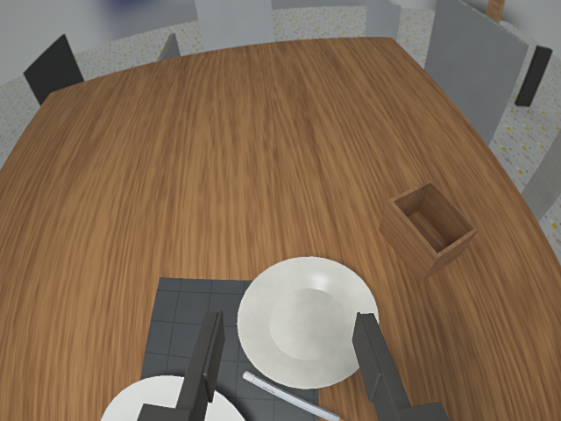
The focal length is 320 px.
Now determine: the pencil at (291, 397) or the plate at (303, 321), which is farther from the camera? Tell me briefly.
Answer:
Probably the plate.
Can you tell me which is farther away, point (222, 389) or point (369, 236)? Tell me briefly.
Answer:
Looks like point (369, 236).
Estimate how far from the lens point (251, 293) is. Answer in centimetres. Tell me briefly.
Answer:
Somewhere near 37.0 cm.
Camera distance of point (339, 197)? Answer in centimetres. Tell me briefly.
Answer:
47.8 cm.
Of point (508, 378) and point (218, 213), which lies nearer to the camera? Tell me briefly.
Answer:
Point (508, 378) is in front.
